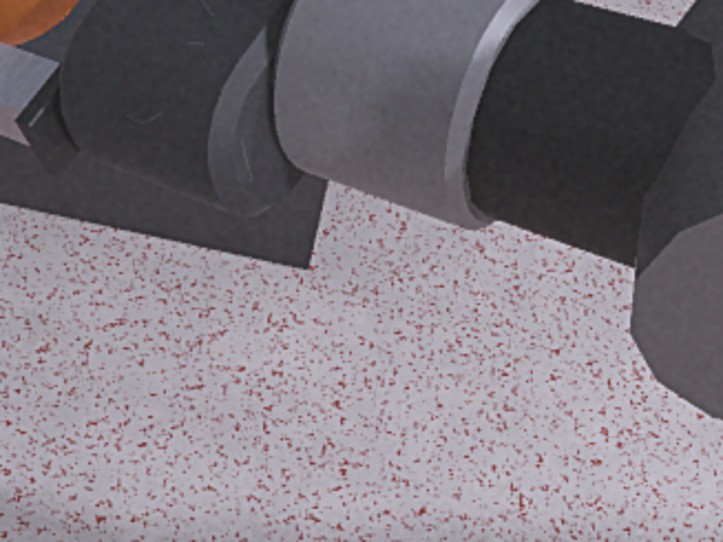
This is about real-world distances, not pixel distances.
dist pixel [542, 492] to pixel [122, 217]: 213 mm.
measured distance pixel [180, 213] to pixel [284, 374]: 86 mm.
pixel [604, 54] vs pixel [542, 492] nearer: Pixel [604, 54].
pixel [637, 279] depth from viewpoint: 311 mm.
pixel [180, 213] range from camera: 634 mm.
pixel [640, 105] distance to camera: 328 mm.
